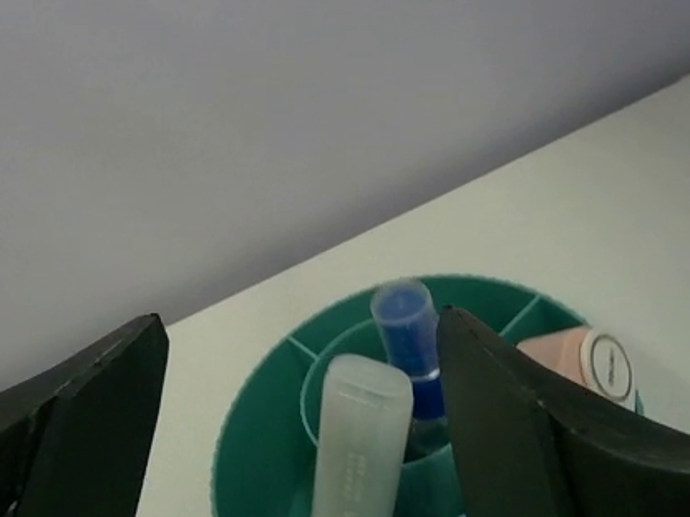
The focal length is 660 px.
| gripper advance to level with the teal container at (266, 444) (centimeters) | 2.4 |
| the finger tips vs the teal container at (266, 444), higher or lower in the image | higher |
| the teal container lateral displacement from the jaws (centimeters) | left 1.7 |
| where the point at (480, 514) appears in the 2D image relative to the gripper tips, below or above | below |
